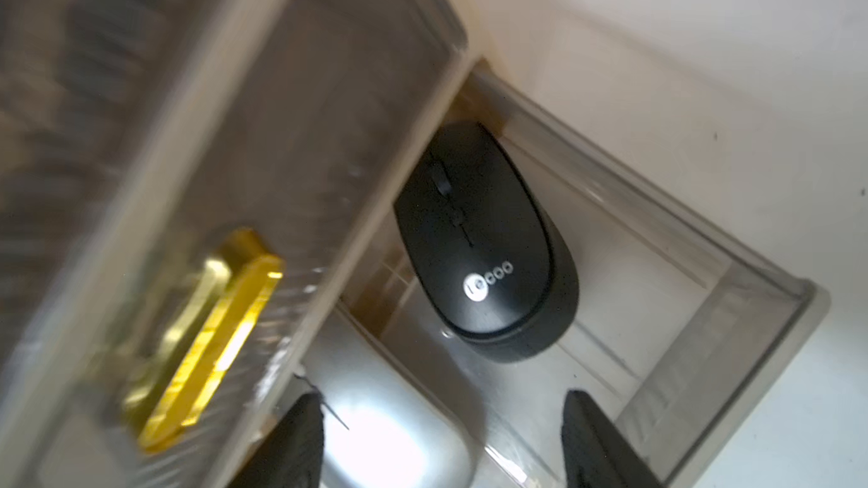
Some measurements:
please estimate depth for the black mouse 15.8cm
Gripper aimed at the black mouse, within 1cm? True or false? false
